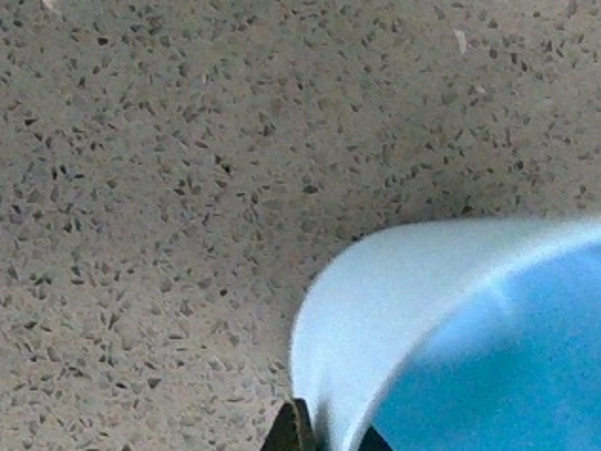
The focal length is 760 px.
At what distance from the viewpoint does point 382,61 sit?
7.35 inches

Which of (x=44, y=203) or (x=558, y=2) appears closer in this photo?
(x=44, y=203)

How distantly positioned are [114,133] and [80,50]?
0.02m

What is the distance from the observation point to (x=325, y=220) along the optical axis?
180 millimetres

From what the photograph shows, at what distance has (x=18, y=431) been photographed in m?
0.16

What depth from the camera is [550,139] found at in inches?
7.58

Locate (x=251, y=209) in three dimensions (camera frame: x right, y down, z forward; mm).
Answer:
(-12, -4, 177)

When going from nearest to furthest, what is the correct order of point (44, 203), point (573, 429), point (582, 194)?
1. point (573, 429)
2. point (44, 203)
3. point (582, 194)

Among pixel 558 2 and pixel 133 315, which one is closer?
pixel 133 315

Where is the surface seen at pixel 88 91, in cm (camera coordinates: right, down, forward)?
(-4.9, -3.1, 17.3)

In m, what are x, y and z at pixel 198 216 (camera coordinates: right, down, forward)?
(-0.024, -0.002, 0.174)

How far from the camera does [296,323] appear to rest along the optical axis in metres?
0.17

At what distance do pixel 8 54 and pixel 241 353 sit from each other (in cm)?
8.7

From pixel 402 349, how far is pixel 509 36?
0.442 feet

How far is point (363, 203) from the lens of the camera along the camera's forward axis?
18.2cm

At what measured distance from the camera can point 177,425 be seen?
16.8 centimetres

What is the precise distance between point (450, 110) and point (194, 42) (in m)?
0.06

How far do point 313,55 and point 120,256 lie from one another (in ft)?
0.22

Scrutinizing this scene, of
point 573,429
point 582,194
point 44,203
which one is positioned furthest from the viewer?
point 582,194

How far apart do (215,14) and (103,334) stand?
79 millimetres

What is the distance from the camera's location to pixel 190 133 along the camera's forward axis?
0.18m

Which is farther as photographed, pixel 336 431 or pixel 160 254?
pixel 160 254

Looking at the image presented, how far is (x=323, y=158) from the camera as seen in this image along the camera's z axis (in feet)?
0.59
